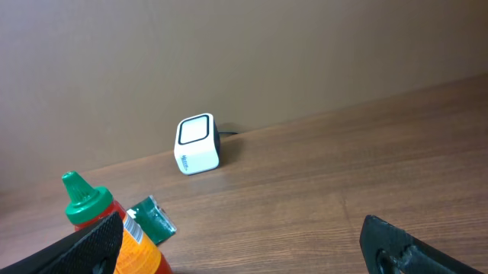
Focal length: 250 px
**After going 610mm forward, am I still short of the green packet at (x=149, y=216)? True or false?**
False.

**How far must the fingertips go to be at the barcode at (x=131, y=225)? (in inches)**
7.5in.

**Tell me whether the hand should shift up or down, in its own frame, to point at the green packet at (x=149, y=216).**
Down.

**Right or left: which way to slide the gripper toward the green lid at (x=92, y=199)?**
Left.

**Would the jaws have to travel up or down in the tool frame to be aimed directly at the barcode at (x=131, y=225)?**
Down.

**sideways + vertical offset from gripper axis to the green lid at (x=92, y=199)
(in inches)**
5.2in left and 2.7in down.

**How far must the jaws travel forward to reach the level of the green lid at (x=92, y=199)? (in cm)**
10.1cm.

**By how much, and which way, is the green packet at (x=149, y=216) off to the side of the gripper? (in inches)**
6.3in left.

